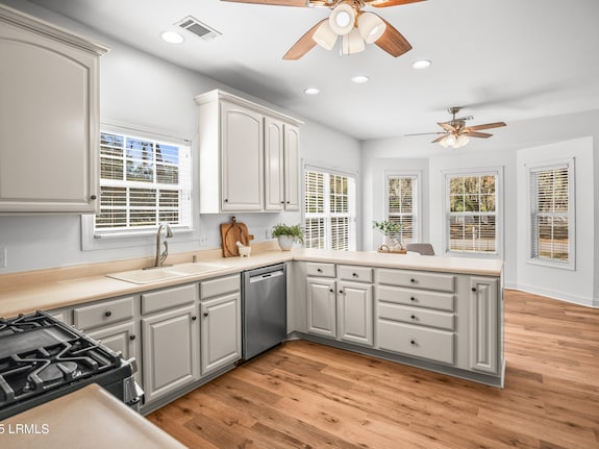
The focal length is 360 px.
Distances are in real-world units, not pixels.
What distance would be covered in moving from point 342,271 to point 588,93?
3650mm

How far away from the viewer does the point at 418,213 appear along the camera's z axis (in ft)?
22.0

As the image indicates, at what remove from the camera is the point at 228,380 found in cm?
283

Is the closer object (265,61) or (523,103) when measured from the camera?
(265,61)

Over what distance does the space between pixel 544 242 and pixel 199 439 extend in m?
5.74

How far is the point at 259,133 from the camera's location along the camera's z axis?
12.1 ft

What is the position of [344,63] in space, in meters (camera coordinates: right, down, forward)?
(0.41, -1.49, 3.32)

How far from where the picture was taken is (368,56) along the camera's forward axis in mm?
3195

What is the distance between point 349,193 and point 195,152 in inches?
144

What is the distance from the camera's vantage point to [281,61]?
10.7 ft

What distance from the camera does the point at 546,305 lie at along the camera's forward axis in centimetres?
503

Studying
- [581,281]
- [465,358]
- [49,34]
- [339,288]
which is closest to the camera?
[49,34]

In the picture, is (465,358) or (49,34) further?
(465,358)

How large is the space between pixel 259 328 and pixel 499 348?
1915mm

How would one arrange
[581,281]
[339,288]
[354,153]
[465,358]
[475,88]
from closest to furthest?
[465,358] → [339,288] → [475,88] → [581,281] → [354,153]

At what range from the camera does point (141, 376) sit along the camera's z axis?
2.27m

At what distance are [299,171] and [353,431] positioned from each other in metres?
3.10

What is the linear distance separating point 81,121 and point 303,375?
95.1 inches

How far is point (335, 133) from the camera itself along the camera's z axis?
5960 millimetres

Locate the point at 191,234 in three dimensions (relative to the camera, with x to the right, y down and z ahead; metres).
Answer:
(-1.01, 0.10, 3.38)

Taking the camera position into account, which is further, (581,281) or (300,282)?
(581,281)

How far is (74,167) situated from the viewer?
86.2 inches

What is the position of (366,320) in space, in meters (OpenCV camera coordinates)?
(0.60, 0.87, 3.25)
